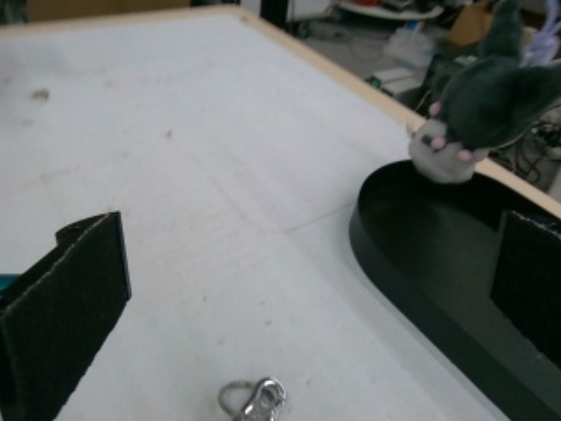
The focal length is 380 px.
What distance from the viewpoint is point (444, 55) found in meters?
1.48

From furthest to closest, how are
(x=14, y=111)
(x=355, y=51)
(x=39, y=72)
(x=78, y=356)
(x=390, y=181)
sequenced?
(x=355, y=51) → (x=39, y=72) → (x=14, y=111) → (x=390, y=181) → (x=78, y=356)

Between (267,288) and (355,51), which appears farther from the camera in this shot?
(355,51)

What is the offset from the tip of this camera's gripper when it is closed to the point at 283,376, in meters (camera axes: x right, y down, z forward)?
(-0.003, 0.089, 0.106)

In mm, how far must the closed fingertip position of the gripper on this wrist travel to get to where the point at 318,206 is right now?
216

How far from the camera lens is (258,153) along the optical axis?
1.214 feet

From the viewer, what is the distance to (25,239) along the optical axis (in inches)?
10.35

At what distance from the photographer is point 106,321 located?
79mm

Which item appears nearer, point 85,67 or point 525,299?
point 525,299

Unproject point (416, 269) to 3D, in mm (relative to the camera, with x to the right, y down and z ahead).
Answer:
(101, 44, 289)

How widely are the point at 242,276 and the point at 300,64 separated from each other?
1.224 feet

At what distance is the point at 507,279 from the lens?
0.09 m

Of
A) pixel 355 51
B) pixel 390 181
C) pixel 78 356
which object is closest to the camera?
pixel 78 356

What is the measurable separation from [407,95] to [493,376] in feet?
5.38

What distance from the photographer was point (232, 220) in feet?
0.99

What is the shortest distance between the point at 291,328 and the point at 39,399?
0.639 feet

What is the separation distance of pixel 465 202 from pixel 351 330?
178 mm

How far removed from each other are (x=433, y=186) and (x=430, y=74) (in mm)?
1346

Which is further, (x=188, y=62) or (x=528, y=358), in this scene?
(x=188, y=62)

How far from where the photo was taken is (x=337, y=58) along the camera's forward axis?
227.9 cm

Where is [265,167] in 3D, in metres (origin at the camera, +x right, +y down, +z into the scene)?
(-0.014, -0.040, 0.356)

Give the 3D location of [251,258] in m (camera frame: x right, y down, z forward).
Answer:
(-0.021, 0.035, 0.277)

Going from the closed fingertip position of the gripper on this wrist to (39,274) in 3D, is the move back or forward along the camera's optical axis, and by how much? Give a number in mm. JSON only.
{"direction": "back", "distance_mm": 52}

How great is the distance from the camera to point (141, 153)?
13.73 inches

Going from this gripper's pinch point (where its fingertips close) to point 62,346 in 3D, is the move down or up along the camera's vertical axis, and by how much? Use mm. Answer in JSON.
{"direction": "down", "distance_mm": 17}

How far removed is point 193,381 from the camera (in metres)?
0.21

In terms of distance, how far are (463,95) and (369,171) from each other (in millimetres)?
111
